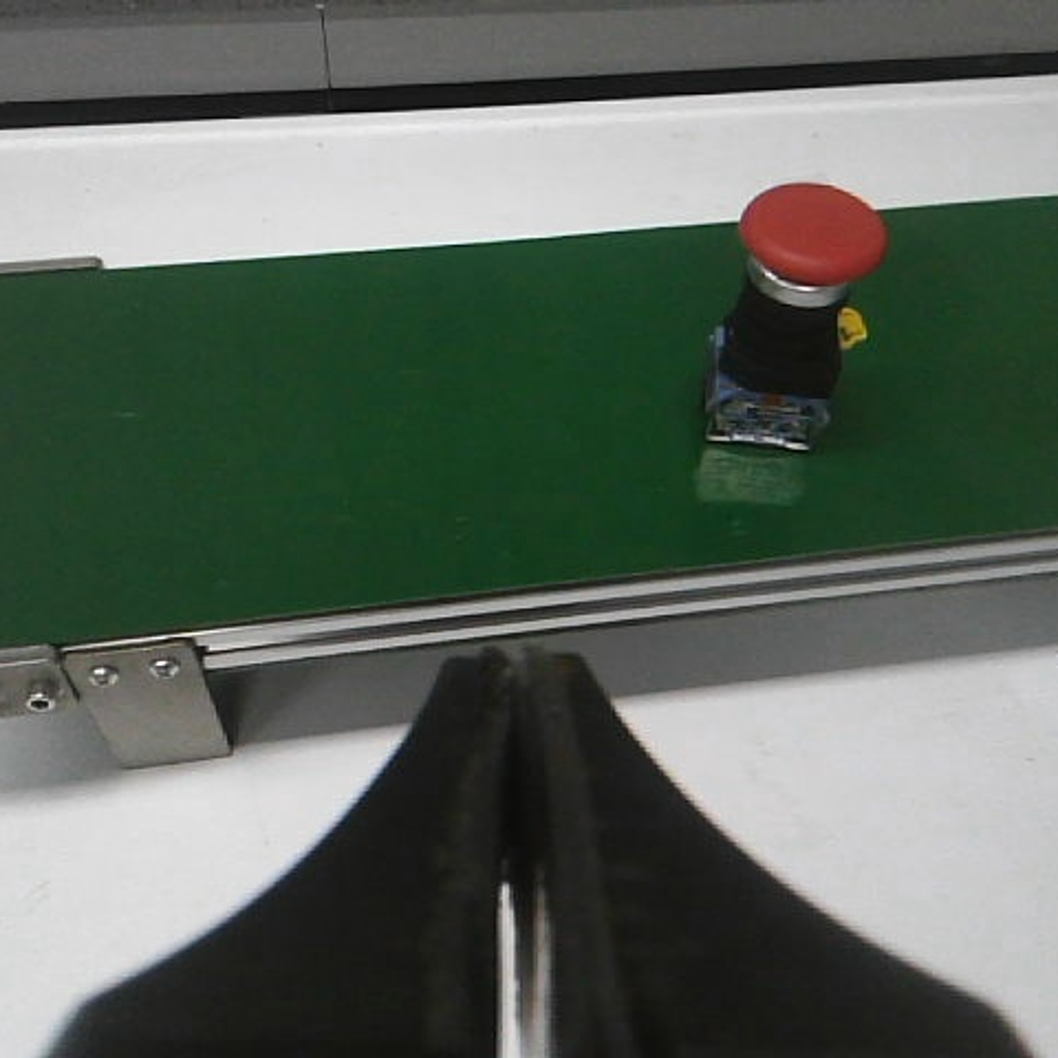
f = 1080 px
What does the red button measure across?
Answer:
About 39 mm, judging by the image.
